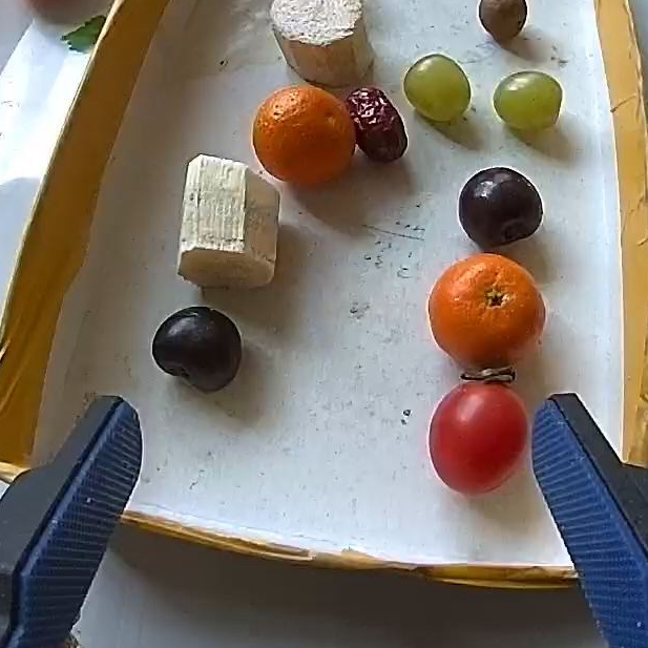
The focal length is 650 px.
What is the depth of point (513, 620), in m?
0.165
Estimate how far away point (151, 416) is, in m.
0.199
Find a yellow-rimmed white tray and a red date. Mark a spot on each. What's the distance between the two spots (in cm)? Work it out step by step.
Yellow-rimmed white tray: at (630, 91), depth ≈ 21.4 cm
Red date: at (378, 123), depth ≈ 22.6 cm
Difference in the image plane ≈ 9.3 cm
Depth difference = 22.6 - 21.4 = 1.2 cm
Total distance = sqrt(difference in the image plane^2 + depth difference^2) = sqrt(9.3^2 + 1.2^2) = 9.4 cm
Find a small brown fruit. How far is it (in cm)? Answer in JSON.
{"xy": [501, 9], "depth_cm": 25.6}
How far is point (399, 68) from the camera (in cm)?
26.2
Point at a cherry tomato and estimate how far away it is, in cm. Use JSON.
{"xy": [478, 438], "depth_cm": 16.9}
